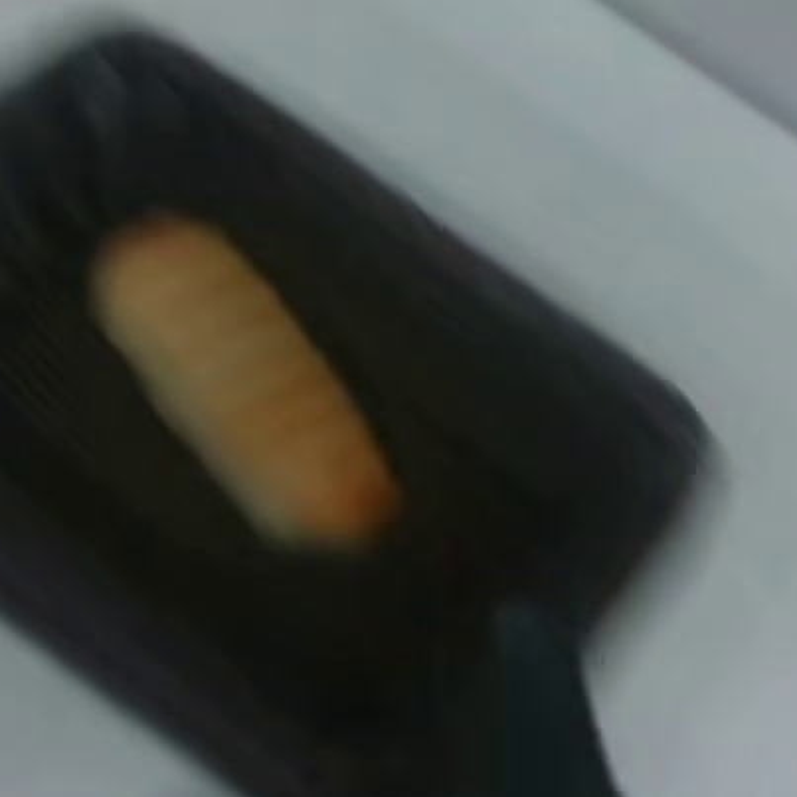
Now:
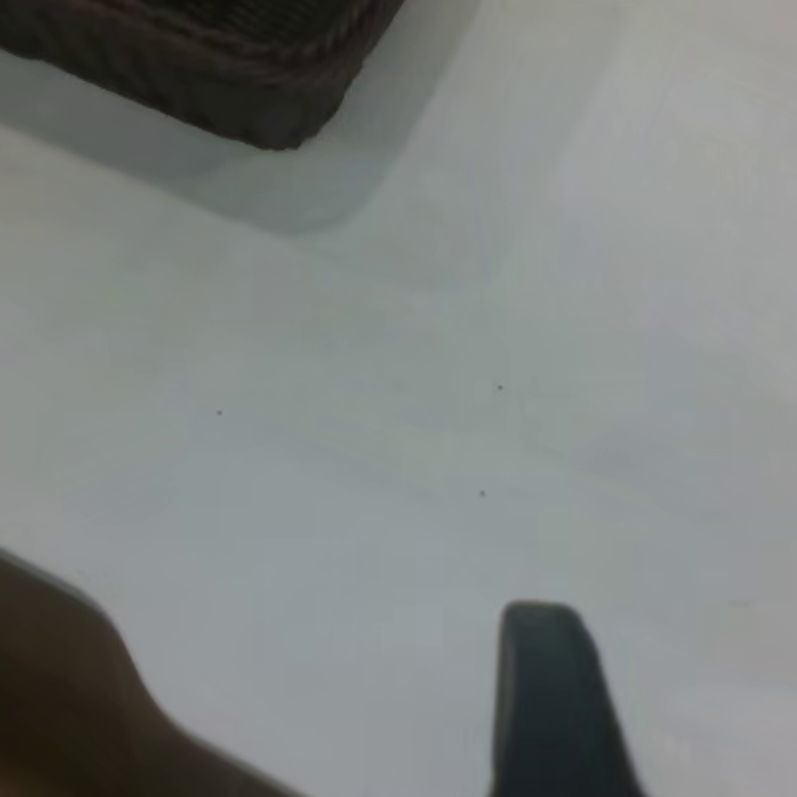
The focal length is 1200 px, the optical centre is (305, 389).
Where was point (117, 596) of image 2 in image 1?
out of view
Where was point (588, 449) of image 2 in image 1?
out of view
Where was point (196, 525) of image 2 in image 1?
out of view
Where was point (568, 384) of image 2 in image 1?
out of view
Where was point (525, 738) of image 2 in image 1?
on the gripper
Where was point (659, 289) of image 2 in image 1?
out of view
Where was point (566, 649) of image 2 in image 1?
on the gripper
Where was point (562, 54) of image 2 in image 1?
[678, 667]
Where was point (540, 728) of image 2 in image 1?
on the gripper
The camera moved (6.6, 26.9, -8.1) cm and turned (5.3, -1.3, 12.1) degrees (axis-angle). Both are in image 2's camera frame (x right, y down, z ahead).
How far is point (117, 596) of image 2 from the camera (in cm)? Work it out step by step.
In image 1: out of view, so can't triangulate
Estimated depth ≈ 43.2 cm
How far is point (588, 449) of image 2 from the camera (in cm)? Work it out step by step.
In image 1: out of view, so can't triangulate
Estimated depth ≈ 45.7 cm
